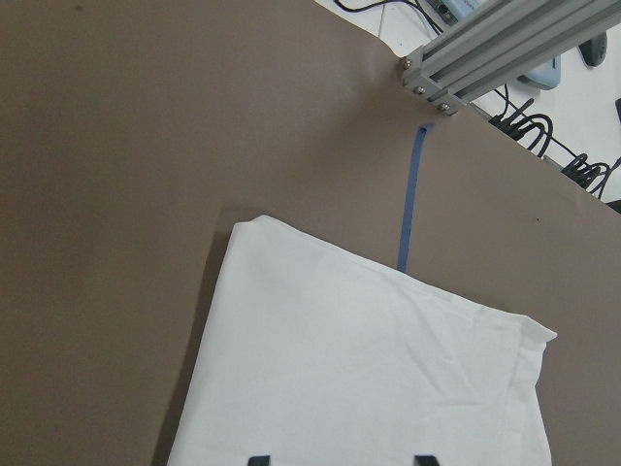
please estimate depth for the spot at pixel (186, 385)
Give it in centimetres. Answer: The camera is 26.0 cm from the spot at pixel (186, 385).
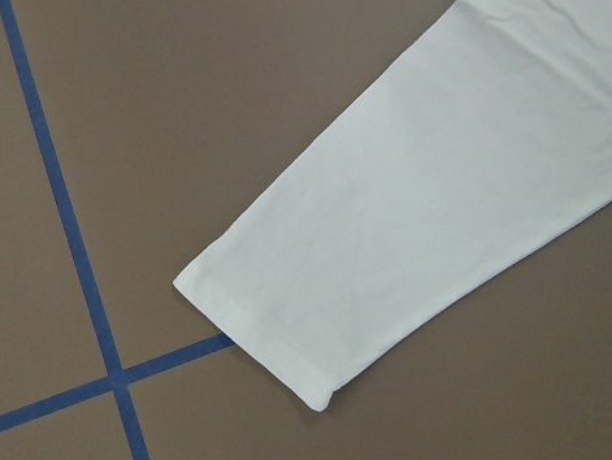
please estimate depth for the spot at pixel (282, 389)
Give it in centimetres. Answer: The camera is 39.6 cm from the spot at pixel (282, 389).
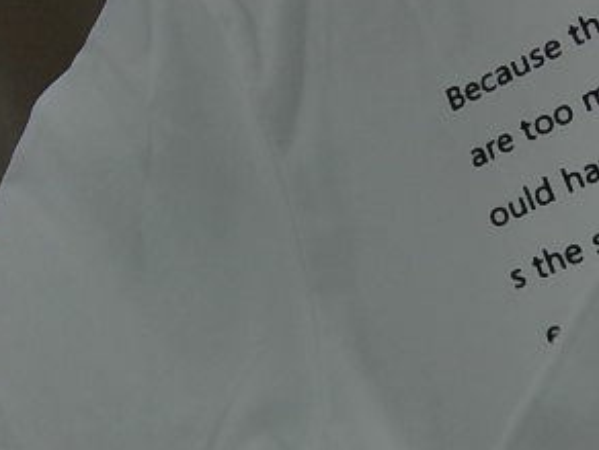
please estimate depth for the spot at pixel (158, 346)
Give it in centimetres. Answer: The camera is 41.0 cm from the spot at pixel (158, 346).
